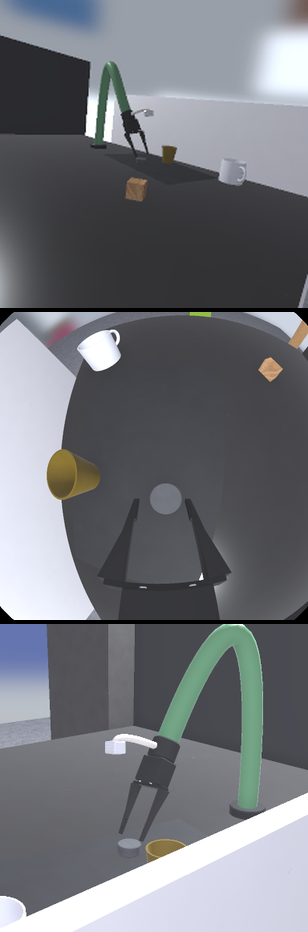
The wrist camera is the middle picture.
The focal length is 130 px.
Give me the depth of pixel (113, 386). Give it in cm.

24.3 centimeters, roughly.

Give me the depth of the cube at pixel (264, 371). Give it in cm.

Maybe 18.1 centimeters.

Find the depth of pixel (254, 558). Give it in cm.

Looks like 15.9 centimeters.

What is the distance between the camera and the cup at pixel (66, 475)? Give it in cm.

The depth is 19.5 centimeters.

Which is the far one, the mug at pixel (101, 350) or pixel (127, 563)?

The mug at pixel (101, 350) is more distant.

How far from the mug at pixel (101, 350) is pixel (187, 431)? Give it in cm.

My estimate is 27.4 centimeters.

